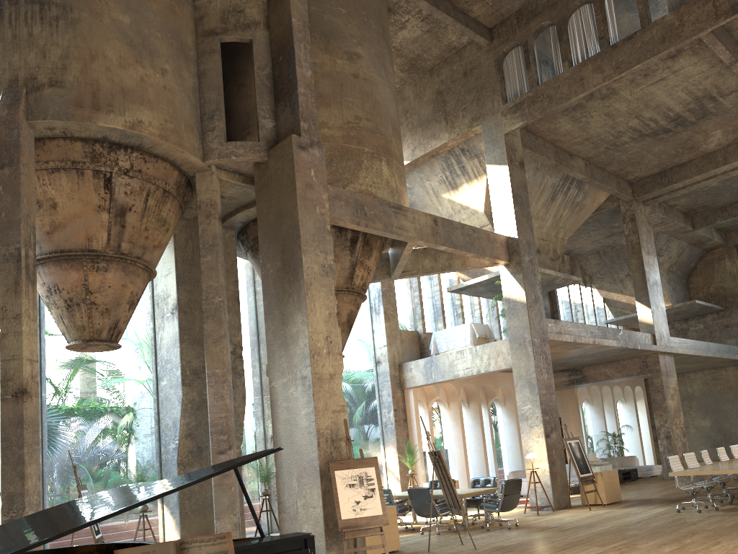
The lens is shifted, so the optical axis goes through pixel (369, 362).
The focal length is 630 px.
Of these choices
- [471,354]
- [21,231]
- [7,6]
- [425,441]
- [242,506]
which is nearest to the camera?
[21,231]

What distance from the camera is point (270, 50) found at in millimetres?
10438

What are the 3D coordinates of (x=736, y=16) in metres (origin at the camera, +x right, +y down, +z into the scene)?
(6.68, -6.28, 11.49)

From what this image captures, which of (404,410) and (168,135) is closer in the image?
(168,135)

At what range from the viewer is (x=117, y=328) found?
9.97m

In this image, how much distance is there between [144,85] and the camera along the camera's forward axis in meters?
9.11

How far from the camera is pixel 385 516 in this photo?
338 inches

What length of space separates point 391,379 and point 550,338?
4.65m

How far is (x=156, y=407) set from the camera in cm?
3807

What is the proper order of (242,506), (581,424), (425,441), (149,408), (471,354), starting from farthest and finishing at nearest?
(425,441) → (149,408) → (581,424) → (471,354) → (242,506)

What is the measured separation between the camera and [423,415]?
181 feet

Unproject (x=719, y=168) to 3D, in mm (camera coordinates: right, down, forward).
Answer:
(10167, -5629, 18366)

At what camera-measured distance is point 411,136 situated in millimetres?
17303

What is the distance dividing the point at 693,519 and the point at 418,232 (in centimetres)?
716

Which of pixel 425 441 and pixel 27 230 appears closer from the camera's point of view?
pixel 27 230

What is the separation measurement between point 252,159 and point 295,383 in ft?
12.0

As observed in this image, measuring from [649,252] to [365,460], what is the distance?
15426mm

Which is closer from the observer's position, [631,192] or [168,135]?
[168,135]

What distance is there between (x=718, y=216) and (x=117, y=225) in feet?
71.9

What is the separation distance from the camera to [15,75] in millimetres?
8480

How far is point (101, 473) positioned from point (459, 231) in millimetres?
36798

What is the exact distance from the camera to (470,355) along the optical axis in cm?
1608

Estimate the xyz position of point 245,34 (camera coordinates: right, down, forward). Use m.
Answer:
(-2.01, -5.33, 10.29)
